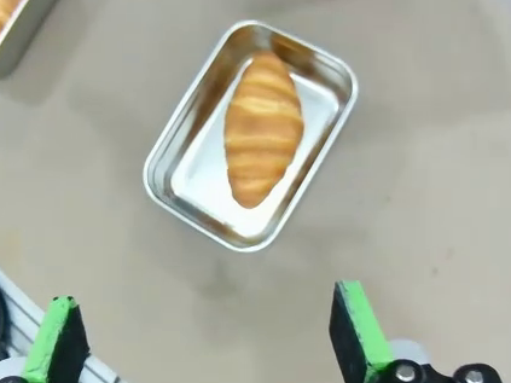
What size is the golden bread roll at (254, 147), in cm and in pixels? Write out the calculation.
Real size ≈ 12.5 cm
Edges: (233, 197), (287, 71)
Apparent size = √((287 − 233)² + (197 − 71)²) = 137 px
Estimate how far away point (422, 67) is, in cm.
38.7
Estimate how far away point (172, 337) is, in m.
0.41
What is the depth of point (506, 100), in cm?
36.4
